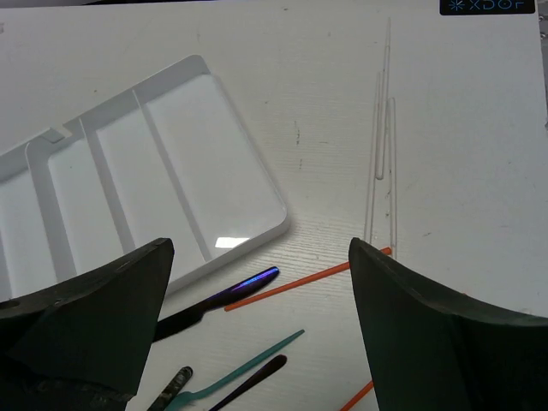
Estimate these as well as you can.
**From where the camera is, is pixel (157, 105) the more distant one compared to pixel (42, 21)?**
no

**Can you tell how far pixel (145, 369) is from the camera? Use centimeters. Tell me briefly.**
Pixel (145, 369) has a depth from the camera of 36.0 centimetres.

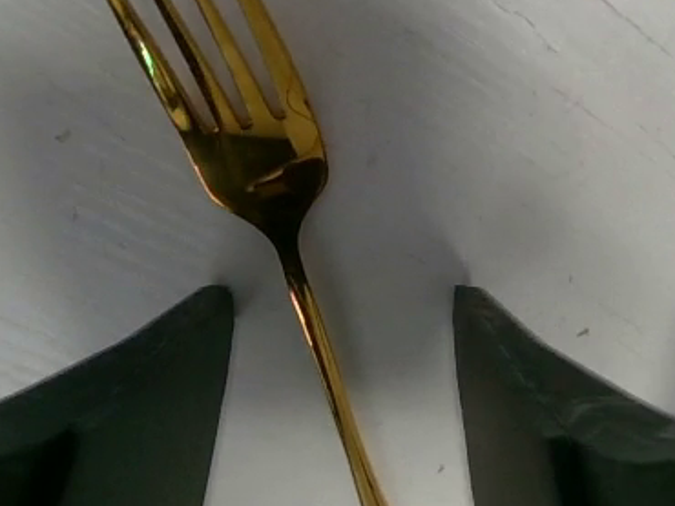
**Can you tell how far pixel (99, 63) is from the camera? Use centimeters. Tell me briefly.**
Pixel (99, 63) has a depth from the camera of 12.1 centimetres.

